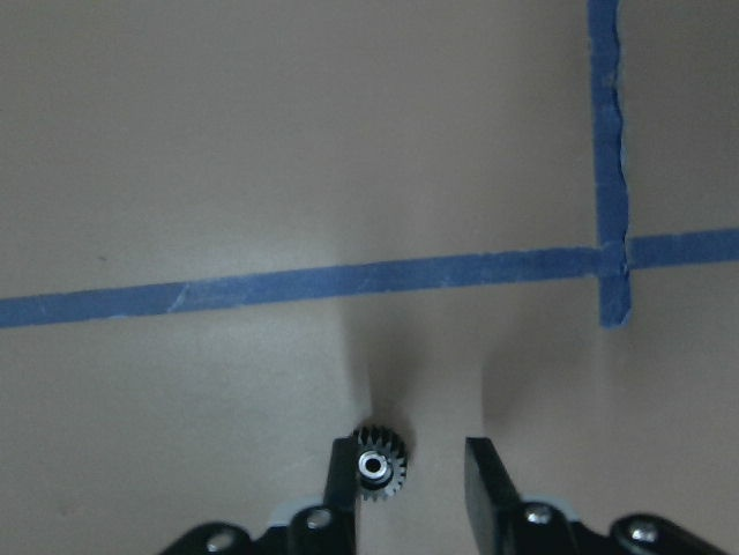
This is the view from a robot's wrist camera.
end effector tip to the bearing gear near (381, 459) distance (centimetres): 1.8
